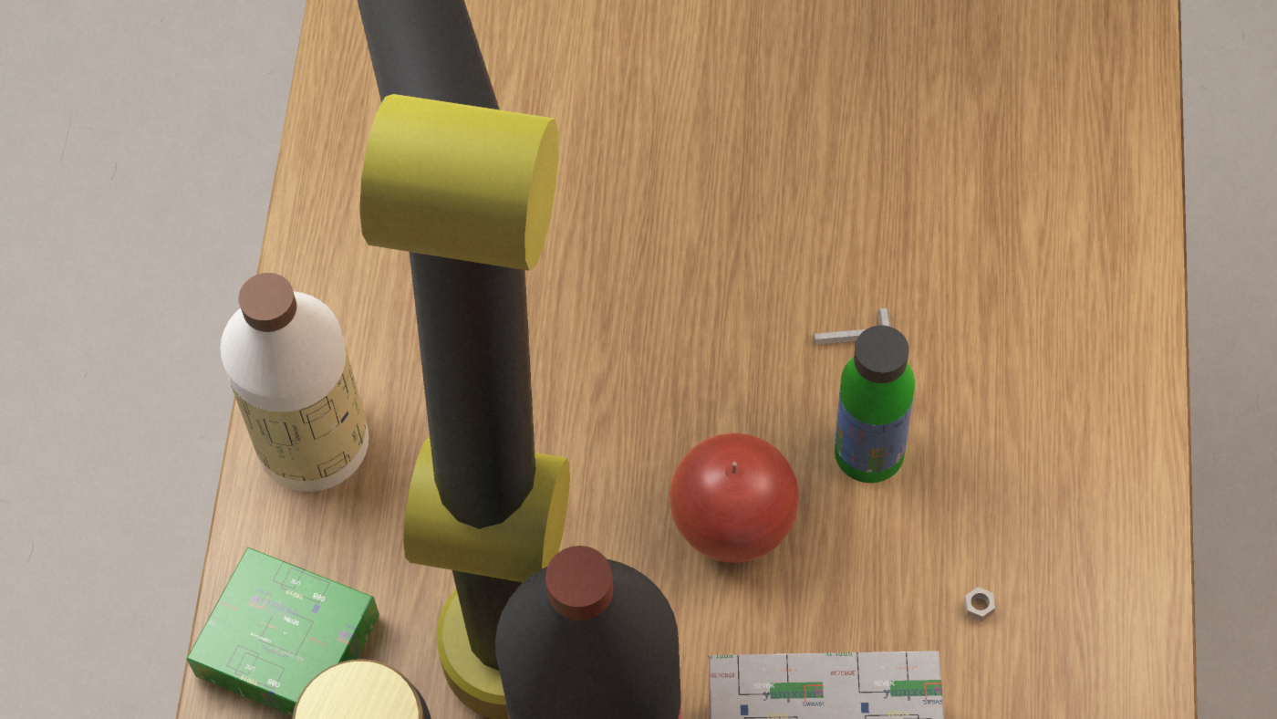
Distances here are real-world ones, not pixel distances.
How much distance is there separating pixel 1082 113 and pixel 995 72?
2.48 inches

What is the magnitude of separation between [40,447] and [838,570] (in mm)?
1023

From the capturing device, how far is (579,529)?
1467 millimetres

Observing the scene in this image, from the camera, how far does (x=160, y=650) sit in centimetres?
213.6

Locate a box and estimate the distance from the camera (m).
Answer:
[279, 630], 1.411 m

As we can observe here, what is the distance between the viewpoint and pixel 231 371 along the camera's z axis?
1382 millimetres

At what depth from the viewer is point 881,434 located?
1.420 metres

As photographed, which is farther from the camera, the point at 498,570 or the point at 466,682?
the point at 466,682

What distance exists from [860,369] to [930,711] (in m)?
0.192

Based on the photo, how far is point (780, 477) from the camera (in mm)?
1412

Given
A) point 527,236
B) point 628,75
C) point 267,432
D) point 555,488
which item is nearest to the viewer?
point 527,236

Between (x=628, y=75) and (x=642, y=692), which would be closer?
(x=642, y=692)

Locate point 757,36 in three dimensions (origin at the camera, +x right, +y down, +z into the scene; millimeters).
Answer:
(79, -214, 1634)

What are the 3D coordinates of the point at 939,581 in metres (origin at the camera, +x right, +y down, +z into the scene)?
(0.176, 0.130, 1.445)

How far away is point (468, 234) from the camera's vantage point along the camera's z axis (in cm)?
103.4

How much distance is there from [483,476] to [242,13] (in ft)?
4.479

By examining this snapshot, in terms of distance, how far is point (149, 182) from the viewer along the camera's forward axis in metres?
2.365

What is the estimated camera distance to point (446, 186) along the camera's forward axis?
1026 mm
